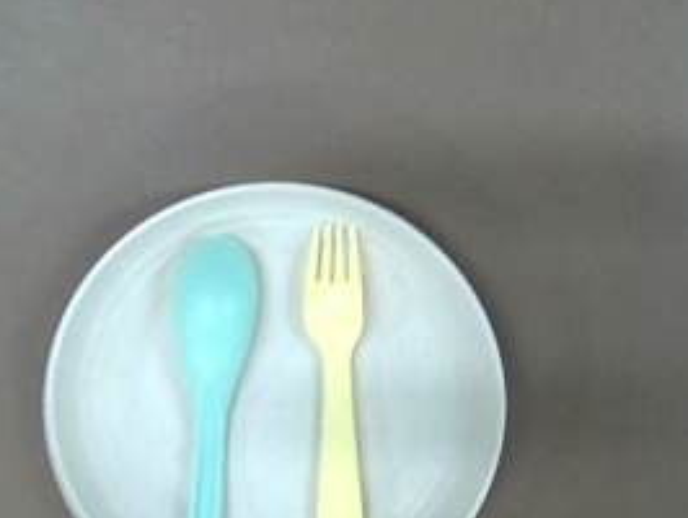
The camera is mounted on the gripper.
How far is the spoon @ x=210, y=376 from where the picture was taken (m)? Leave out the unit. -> 0.430
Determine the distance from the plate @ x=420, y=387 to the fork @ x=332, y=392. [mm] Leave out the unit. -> 41
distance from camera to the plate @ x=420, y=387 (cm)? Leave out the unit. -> 45.1
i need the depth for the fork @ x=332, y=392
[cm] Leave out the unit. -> 44.3
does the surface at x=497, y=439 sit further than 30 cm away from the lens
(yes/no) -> Yes
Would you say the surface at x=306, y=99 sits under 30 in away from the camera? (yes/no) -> Yes
